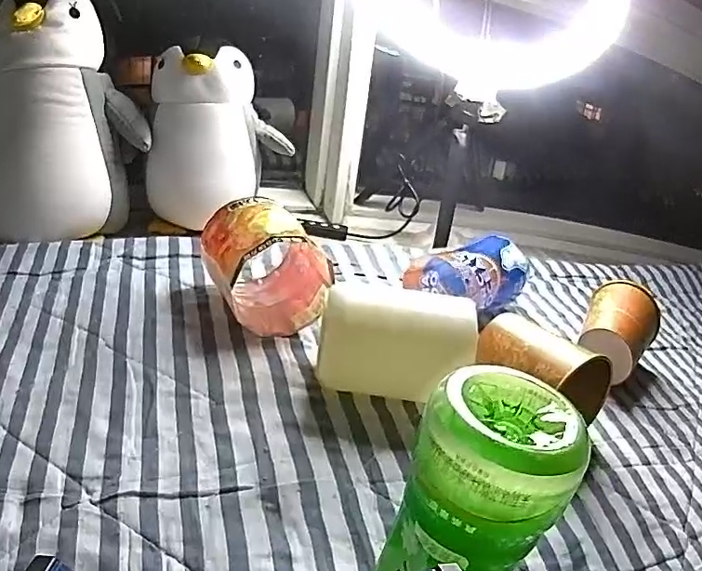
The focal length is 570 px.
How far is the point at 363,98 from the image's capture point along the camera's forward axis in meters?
0.662

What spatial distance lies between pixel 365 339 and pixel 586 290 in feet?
1.249

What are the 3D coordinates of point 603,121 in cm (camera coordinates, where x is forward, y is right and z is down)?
(79.1, 38.8, -26.3)

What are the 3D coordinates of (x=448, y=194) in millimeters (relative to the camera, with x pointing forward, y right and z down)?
(642, 112, -105)

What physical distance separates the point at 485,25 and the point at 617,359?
1.178 ft

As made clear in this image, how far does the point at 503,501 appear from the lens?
178 mm

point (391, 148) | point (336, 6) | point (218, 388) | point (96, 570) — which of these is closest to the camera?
point (96, 570)

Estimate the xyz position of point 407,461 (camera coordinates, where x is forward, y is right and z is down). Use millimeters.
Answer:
(335, 36, 105)

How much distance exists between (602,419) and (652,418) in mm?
59

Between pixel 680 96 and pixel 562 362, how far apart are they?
0.705 meters

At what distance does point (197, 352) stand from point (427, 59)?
0.403 metres

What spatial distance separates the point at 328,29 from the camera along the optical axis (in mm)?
635

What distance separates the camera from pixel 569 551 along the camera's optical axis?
0.290 metres

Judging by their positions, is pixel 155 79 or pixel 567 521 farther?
pixel 155 79

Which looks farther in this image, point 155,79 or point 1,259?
point 155,79

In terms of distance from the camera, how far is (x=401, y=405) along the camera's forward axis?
385 millimetres

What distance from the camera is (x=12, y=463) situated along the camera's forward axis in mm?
272

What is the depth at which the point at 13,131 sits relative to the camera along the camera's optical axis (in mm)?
483

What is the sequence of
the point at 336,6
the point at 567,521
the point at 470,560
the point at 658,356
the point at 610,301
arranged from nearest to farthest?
1. the point at 470,560
2. the point at 567,521
3. the point at 610,301
4. the point at 658,356
5. the point at 336,6

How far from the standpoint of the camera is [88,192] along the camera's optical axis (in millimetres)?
534

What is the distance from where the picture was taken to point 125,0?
0.575 meters

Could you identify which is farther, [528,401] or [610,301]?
[610,301]

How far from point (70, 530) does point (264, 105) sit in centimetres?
56.2
